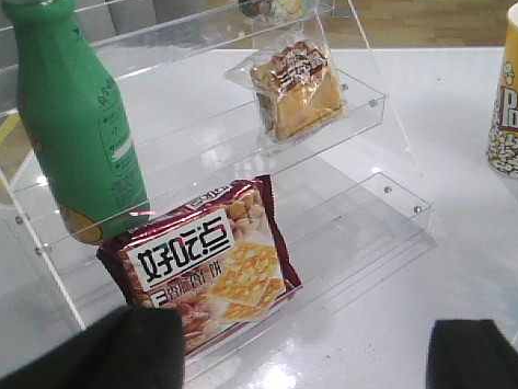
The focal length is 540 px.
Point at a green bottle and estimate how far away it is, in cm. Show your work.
Location: (70, 104)
Opposite edges: (24, 125), (117, 86)
Apparent size = sqrt((117 - 24)^2 + (125 - 86)^2) = 101 px
Physical size: about 6.4 cm
Depth = focal length * physical size / apparent size = 540 * 6.4 / 101 = 34.2 cm
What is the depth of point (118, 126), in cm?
37.1
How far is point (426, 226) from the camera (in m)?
0.582
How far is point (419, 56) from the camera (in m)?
0.881
